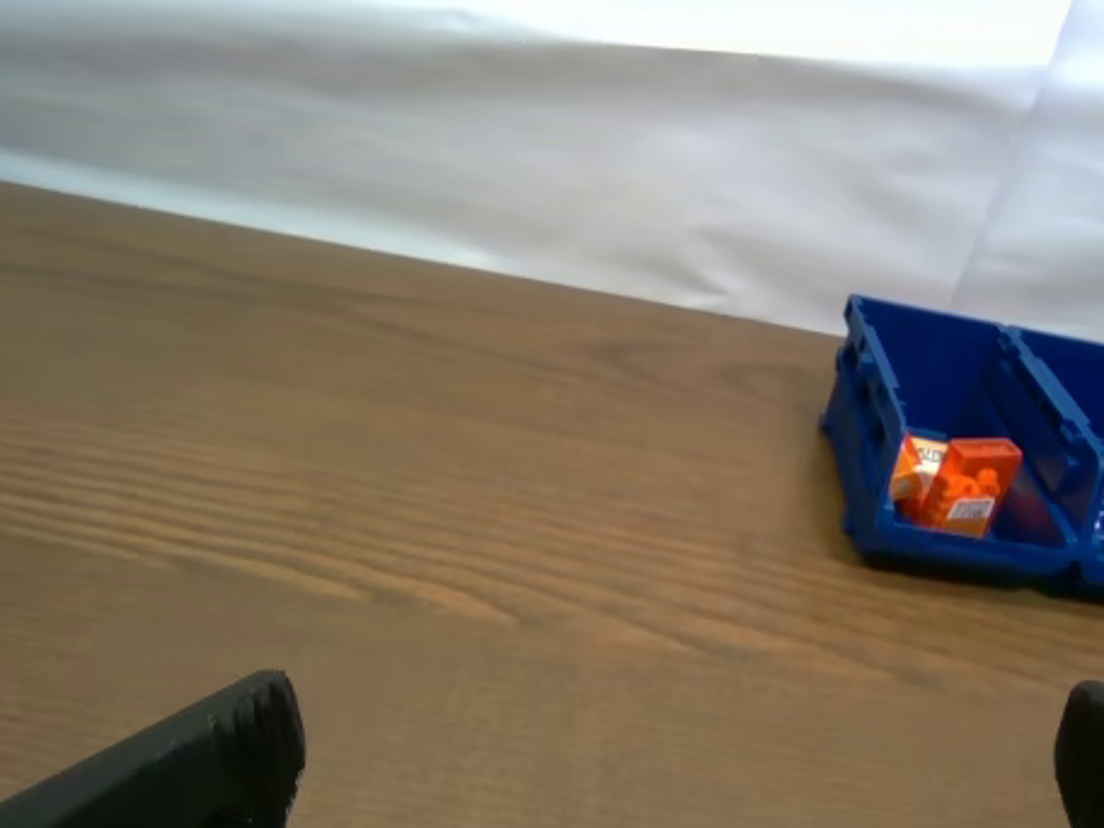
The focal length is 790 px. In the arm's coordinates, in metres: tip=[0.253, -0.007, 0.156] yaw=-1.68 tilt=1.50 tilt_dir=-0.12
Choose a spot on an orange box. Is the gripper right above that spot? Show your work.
Orange box: pixel (967, 492)
Going straight down, the gripper lands: below the picture
Error right in the picture ≈ 0.155 m
Error up in the picture ≈ 0.257 m
Picture right, in the arm's axes = (cos(yaw), sin(yaw)) = (cos(-1.68), sin(-1.68)) = (-0.109, -0.994)
Picture up, in the arm's axes = (-sin(yaw), cos(yaw)) = (0.994, -0.109)
Move = error right · picture right + error up · picture up = 0.155 · (-0.109, -0.994) + 0.257 · (0.994, -0.109) = (0.239, -0.182) m
Goal = tip + move = (0.253, -0.007) + (0.239, -0.182) = (0.492, -0.189) m
Length of the move = √(0.239² + (-0.182)²) = 0.300 m
Lined up (within 0.02 m)? 0.300 ≥ 0.02, so no
